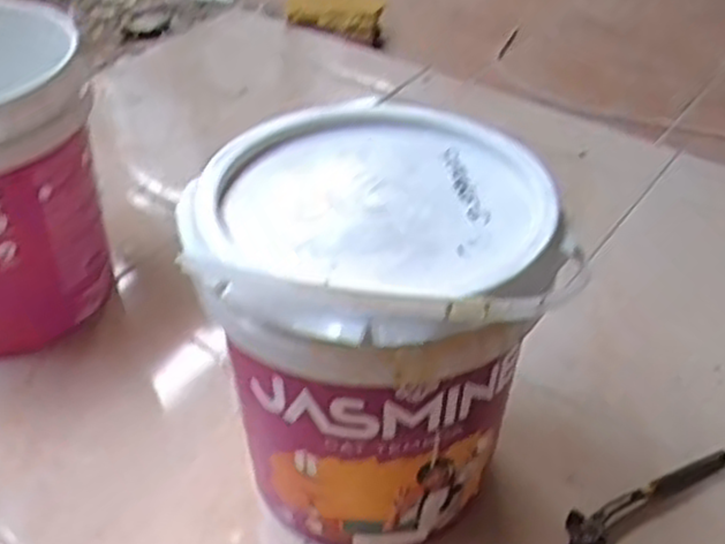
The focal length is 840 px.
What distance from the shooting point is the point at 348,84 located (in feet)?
5.291

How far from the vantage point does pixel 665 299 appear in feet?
4.545

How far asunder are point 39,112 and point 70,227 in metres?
0.138

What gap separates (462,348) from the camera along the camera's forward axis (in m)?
0.614

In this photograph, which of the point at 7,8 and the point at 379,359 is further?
the point at 7,8

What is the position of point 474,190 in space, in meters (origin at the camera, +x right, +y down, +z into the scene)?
(0.097, -0.070, 0.728)

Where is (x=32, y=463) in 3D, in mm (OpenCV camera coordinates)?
(-347, 202, 892)

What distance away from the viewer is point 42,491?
2.831 ft

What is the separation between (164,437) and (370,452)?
315mm

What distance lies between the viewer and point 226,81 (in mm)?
2023

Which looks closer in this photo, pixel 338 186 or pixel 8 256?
pixel 338 186

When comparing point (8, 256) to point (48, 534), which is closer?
point (48, 534)

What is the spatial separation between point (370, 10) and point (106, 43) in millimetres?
558

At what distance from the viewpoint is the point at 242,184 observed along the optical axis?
2.356ft

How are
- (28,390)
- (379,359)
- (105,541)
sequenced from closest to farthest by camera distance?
(379,359)
(105,541)
(28,390)

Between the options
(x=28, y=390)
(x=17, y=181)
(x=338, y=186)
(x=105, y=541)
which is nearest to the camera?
(x=338, y=186)

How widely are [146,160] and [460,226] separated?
1049 millimetres

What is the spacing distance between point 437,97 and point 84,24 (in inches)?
30.25

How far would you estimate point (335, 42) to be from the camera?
1.736 metres

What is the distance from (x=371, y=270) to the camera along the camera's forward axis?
64.0cm

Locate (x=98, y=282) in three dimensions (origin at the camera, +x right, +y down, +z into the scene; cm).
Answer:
(-33.0, 1.4, 106.1)

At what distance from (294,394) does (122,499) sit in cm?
28.6

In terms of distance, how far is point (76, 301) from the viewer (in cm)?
102.2
